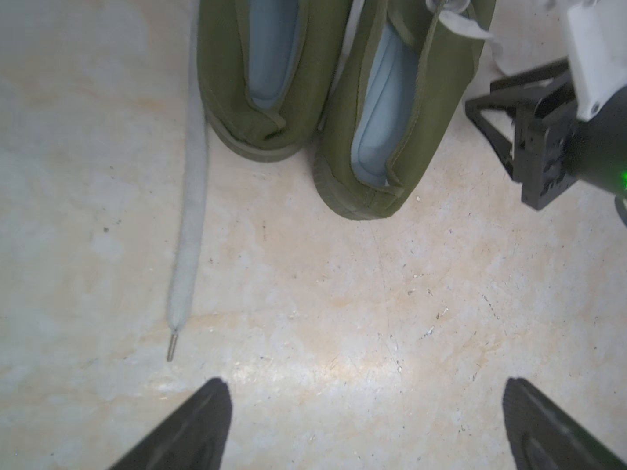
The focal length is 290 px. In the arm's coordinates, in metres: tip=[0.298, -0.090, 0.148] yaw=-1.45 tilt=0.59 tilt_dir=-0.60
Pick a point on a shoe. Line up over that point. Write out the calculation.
Shoe: pixel (414, 38)
Where the gripper would land: (284, 287)
Gap right in the image ≈ 0.072 m
Gap up in the image ≈ 0.154 m
Image right, in the arm's axes = (cos(yaw), sin(yaw)) = (cos(-1.45), sin(-1.45)) = (0.121, -0.993)
Image up, in the arm's axes = (-sin(yaw), cos(yaw)) = (0.993, 0.121)
Move = gap right * image right + gap up * image up = 0.072 * (0.121, -0.993) + 0.154 * (0.993, 0.121) = (0.162, -0.053) m
New position = tip + move = (0.298, -0.090) + (0.162, -0.053) = (0.460, -0.143) m
Length of the move = sqrt(0.162^2 + (-0.053)^2) = 0.170 m
Already lined up (within 0.02 m)? 0.170 >= 0.02, so no
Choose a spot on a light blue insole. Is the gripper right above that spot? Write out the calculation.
Light blue insole: pixel (391, 84)
Where the gripper would land: (284, 287)
Gap right in the image ≈ 0.062 m
Gap up in the image ≈ 0.130 m
Image right, in the arm's axes = (cos(yaw), sin(yaw)) = (cos(-1.45), sin(-1.45)) = (0.121, -0.993)
Image up, in the arm's axes = (-sin(yaw), cos(yaw)) = (0.993, 0.121)
Move = gap right * image right + gap up * image up = 0.062 * (0.121, -0.993) + 0.130 * (0.993, 0.121) = (0.137, -0.046) m
New position = tip + move = (0.298, -0.090) + (0.137, -0.046) = (0.435, -0.136) m
Length of the move = sqrt(0.137^2 + (-0.046)^2) = 0.145 m
Lined up (within 0.02 m)? 0.145 >= 0.02, so no
